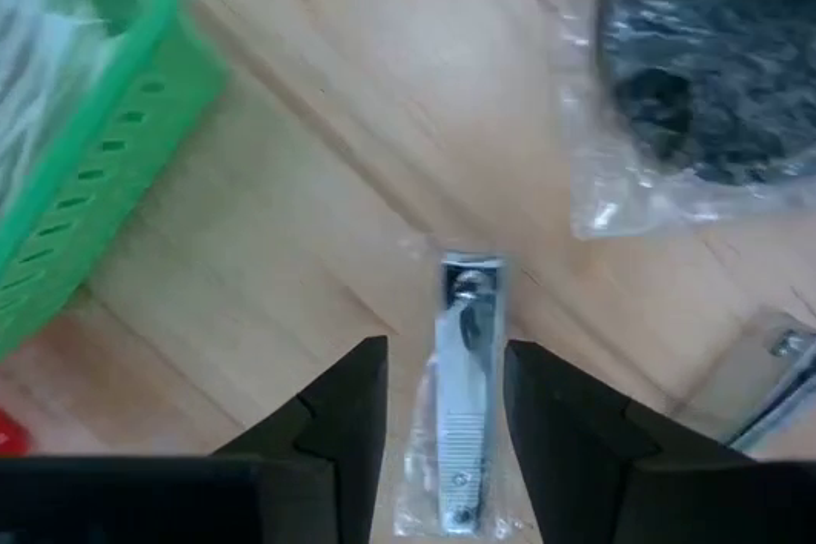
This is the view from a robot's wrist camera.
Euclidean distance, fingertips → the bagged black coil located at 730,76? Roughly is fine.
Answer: 0.09 m.
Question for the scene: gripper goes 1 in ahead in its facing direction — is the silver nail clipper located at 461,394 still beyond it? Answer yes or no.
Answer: No
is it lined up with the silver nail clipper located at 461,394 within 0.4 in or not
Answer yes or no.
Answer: No
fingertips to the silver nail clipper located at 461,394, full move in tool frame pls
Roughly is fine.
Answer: Right by 0.01 m, down by 0.02 m, forward by 0.01 m.
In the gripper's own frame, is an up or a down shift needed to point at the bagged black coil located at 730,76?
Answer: Up.
